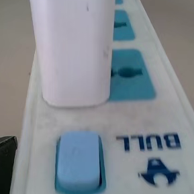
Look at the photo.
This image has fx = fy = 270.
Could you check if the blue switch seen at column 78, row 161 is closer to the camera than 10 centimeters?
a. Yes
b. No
a
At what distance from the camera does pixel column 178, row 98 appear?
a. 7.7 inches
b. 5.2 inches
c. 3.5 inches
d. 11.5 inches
c
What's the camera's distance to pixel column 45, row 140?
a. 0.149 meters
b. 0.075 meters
b
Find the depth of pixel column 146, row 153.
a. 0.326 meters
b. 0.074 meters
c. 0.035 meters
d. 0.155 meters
b
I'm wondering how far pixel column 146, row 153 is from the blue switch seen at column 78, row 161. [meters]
0.019 meters
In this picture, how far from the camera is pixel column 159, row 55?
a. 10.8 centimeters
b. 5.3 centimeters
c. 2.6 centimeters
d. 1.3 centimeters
a
